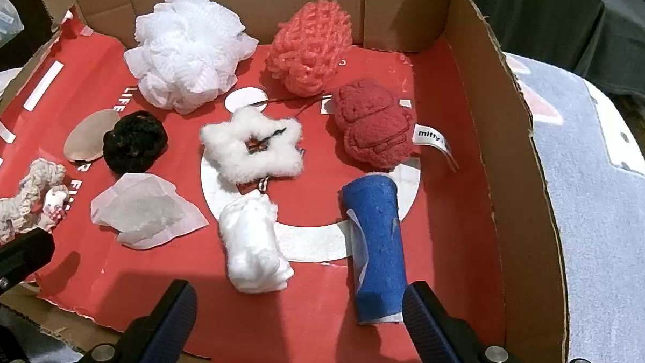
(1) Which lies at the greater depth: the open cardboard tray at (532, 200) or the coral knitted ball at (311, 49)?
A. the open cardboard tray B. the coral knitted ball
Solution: B.
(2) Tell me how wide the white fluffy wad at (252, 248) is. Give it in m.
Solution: 0.027 m
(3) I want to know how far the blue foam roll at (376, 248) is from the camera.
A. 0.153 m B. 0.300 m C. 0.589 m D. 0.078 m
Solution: A.
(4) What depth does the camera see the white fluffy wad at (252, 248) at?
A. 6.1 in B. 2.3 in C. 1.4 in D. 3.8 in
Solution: A.
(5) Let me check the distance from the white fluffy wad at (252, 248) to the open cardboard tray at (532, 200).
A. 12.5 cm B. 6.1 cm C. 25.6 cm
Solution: A.
